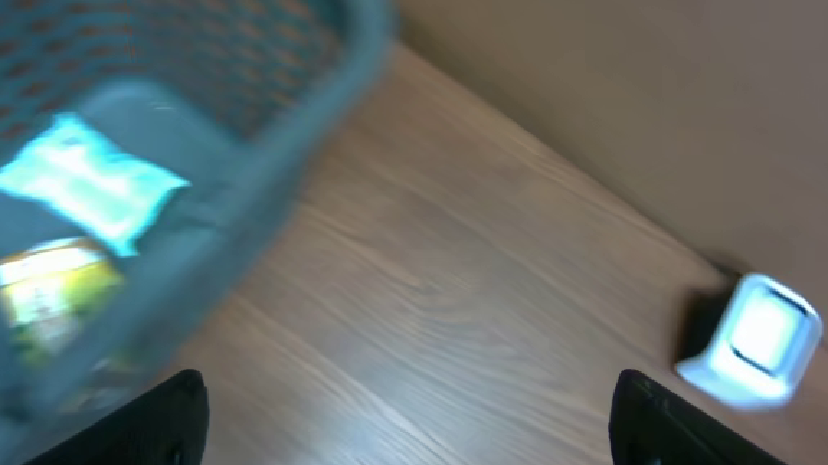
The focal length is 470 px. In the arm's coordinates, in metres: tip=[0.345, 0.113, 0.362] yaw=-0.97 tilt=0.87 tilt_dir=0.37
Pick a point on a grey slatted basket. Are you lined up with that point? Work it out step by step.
Grey slatted basket: pixel (213, 64)
Spot straight below the gripper: (297, 413)
Error right in the image ≈ -0.100 m
Error up in the image ≈ 0.271 m
Image right, in the arm's axes = (cos(yaw), sin(yaw)) = (cos(-0.97), sin(-0.97)) = (0.565, -0.825)
Image up, in the arm's axes = (-sin(yaw), cos(yaw)) = (0.825, 0.565)
Move = error right × image right + error up × image up = -0.100 × (0.565, -0.825) + 0.271 × (0.825, 0.565) = (0.167, 0.236) m
Target = tip + move = (0.345, 0.113) + (0.167, 0.236) = (0.512, 0.349) m
Distance to move = √(0.167² + 0.236²) = 0.289 m
Lined up (within 0.02 m)? 0.289 ≥ 0.02, so no
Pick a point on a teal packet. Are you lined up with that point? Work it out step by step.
Teal packet: pixel (104, 187)
Spot straight below the gripper: (297, 413)
Error right in the image ≈ -0.186 m
Error up in the image ≈ 0.182 m
Image right, in the arm's axes = (cos(yaw), sin(yaw)) = (cos(-0.97), sin(-0.97)) = (0.565, -0.825)
Image up, in the arm's axes = (-sin(yaw), cos(yaw)) = (0.825, 0.565)
Move = error right × image right + error up × image up = -0.186 × (0.565, -0.825) + 0.182 × (0.825, 0.565) = (0.045, 0.256) m
Target = tip + move = (0.345, 0.113) + (0.045, 0.256) = (0.390, 0.369) m
Distance to move = √(0.045² + 0.256²) = 0.260 m
Lined up (within 0.02 m)? 0.260 ≥ 0.02, so no
